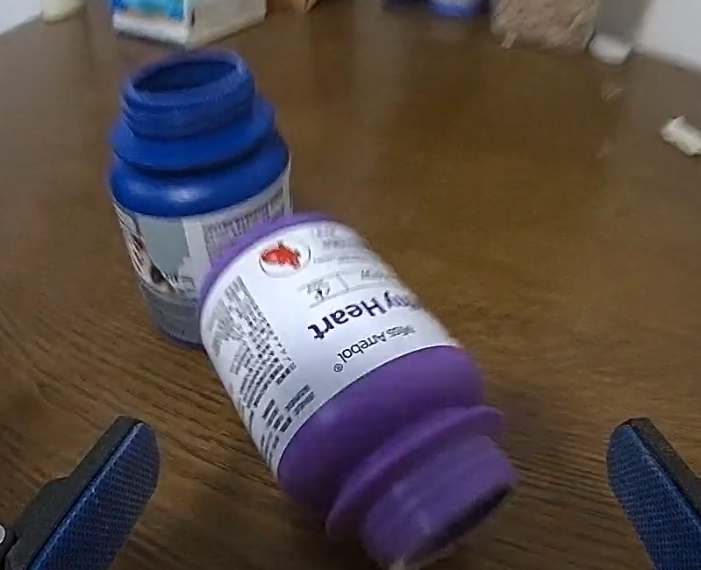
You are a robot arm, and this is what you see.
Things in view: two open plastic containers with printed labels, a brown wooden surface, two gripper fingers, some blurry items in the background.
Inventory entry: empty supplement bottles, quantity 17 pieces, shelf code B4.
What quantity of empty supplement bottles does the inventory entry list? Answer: The entry lists 17 pieces.
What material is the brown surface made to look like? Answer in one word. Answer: Wood
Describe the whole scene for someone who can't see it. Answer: Two open, lidless plastic bottles, one blue and one purple, are seen over a brown wood-grain surface, with the purple one tipped so its mouth points downward. Two dark blue gripper fingers reach in from the lower corners. A few blurry items sit in the background.
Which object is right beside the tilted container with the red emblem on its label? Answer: An upright blue bottle is right beside it.
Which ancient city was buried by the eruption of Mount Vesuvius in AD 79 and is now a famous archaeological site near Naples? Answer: The city was Pompeii.
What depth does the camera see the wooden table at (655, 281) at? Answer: Maybe 9.0 inches.
